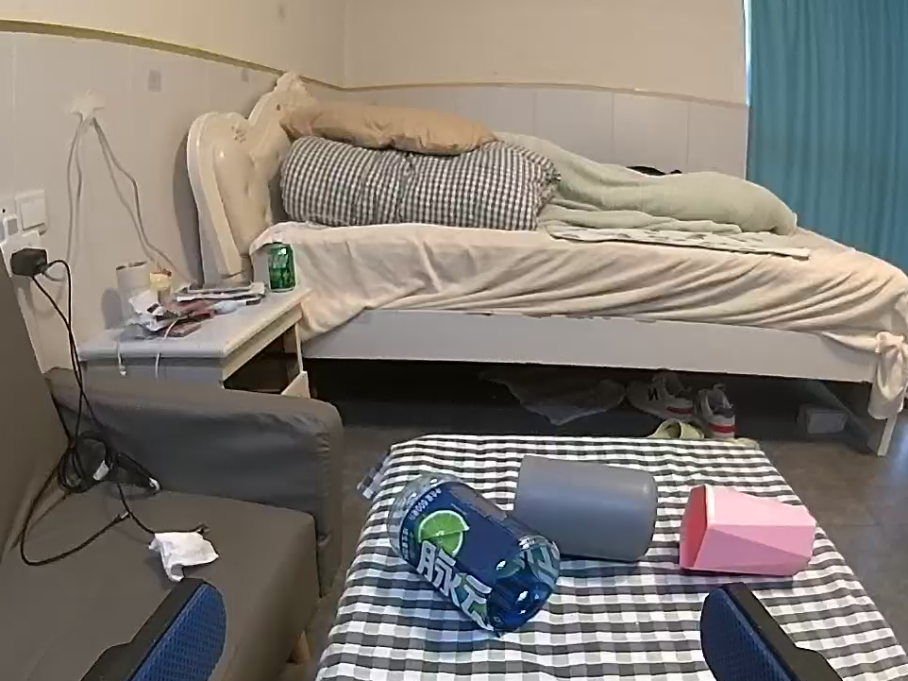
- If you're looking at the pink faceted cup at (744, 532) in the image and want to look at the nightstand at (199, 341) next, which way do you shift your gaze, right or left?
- left
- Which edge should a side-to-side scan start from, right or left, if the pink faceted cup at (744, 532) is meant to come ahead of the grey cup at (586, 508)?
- right
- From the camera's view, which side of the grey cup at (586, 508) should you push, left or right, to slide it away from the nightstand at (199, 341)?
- left
